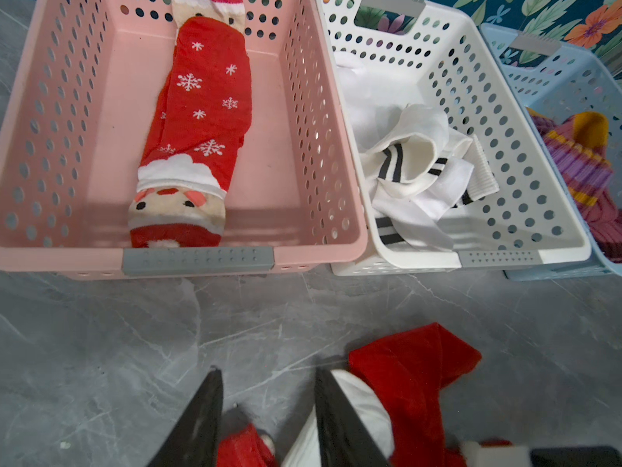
Prompt: How far must I push the gripper forward so the fingertips line up with the pink basket at pixel (95, 64)?
a: 0.110 metres
b: 0.313 metres
c: 0.156 metres
d: 0.221 metres
Response: d

Prompt: How far must I push the gripper forward so the fingertips line up with the white basket at pixel (435, 65)?
a: 0.355 metres
b: 0.119 metres
c: 0.247 metres
d: 0.172 metres
Response: a

Prompt: How far must I push the gripper forward so the fingertips line up with the red Santa sock at pixel (204, 102)?
a: 0.112 metres
b: 0.220 metres
c: 0.157 metres
Response: b

Prompt: What left-right and up-down translation of the end effector aligns it with the red Santa sock at pixel (204, 102), leaving depth alone?
a: 0.068 metres to the left and 0.081 metres down
b: 0.068 metres to the right and 0.081 metres up
c: 0.068 metres to the left and 0.081 metres up
d: 0.068 metres to the right and 0.081 metres down
Response: c

